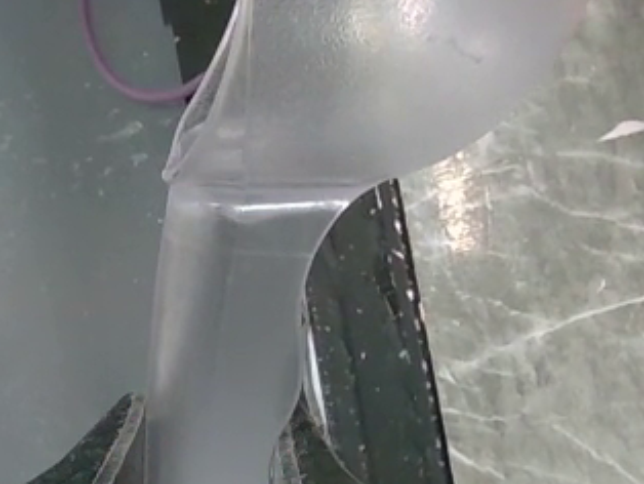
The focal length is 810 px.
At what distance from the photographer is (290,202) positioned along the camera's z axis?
134 millimetres

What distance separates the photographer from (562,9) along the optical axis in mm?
128

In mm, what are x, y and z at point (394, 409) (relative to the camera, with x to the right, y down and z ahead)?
(39, 91, 437)

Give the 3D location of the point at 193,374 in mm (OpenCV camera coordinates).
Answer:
(-23, 24, 141)

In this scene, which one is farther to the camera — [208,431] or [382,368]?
[382,368]

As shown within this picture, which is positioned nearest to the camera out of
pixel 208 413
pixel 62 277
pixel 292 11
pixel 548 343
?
pixel 292 11

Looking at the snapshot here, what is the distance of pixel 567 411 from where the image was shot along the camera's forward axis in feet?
1.330

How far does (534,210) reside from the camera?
420mm

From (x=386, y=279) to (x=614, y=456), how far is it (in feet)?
0.470

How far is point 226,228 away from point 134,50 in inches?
16.38

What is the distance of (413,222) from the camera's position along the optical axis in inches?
17.45

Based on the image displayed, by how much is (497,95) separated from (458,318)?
0.308 metres

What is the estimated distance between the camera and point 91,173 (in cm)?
52.6

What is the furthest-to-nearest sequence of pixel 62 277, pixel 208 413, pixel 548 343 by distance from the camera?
pixel 62 277 → pixel 548 343 → pixel 208 413

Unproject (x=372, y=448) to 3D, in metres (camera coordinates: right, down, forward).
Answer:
(0.027, 0.113, 0.440)

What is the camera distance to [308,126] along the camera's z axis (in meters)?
0.129

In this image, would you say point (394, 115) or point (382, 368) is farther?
point (382, 368)

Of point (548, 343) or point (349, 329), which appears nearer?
point (548, 343)

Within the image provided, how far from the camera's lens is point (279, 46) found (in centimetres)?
12.4

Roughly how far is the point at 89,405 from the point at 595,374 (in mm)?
310

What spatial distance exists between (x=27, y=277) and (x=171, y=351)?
44.0 centimetres

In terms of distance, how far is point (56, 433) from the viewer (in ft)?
1.715

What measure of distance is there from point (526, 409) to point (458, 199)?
0.370 ft
